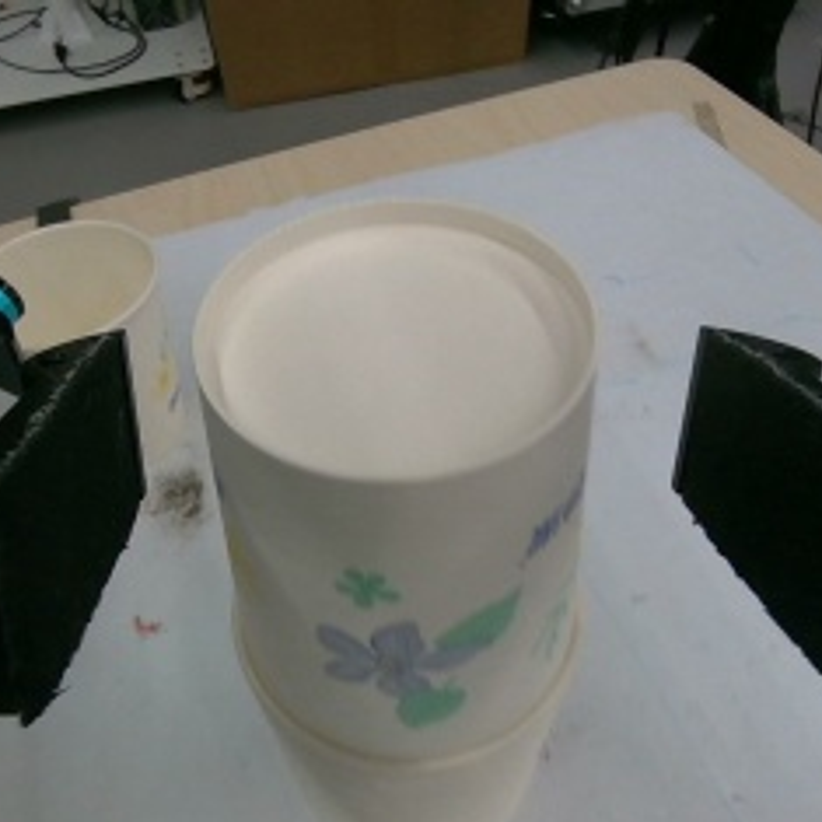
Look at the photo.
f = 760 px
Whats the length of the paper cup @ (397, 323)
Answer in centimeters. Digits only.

9.7

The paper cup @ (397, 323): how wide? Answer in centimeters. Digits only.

5.0

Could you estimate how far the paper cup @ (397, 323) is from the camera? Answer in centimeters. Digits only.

10.6

